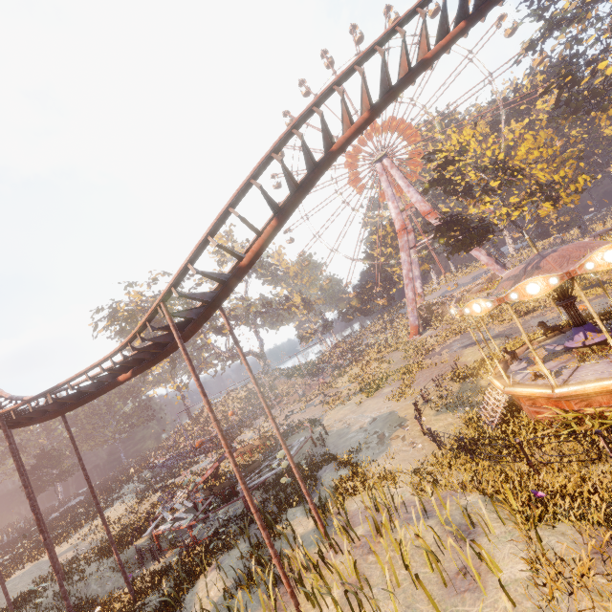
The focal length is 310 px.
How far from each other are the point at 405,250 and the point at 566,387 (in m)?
38.2

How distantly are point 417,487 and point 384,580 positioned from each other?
462cm

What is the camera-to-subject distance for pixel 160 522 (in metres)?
20.5

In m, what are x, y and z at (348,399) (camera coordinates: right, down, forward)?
(4.03, 8.83, 28.97)

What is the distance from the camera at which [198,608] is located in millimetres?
10969

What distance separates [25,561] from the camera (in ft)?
81.0

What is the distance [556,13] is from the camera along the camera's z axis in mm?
27672

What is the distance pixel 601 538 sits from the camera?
19.2 feet

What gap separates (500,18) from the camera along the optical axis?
39.8 m

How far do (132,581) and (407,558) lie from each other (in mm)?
13767

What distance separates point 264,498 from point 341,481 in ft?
15.3

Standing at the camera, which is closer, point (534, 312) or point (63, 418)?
point (63, 418)

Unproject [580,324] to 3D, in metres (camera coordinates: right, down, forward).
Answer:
(11.08, 0.75, 12.34)

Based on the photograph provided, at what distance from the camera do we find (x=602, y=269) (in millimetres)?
9016

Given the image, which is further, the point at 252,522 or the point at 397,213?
the point at 397,213

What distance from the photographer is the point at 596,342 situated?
38.9 ft

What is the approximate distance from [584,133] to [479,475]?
64.3 metres

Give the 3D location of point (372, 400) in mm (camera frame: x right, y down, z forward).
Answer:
(5420, 7681, 24953)

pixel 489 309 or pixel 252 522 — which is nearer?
pixel 489 309

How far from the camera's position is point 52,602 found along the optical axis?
1551 cm

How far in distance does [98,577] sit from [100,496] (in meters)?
25.7

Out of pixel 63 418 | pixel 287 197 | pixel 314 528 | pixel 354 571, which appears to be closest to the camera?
pixel 354 571

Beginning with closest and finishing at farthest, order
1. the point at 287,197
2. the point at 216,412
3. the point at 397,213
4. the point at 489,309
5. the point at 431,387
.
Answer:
the point at 287,197 → the point at 489,309 → the point at 431,387 → the point at 397,213 → the point at 216,412
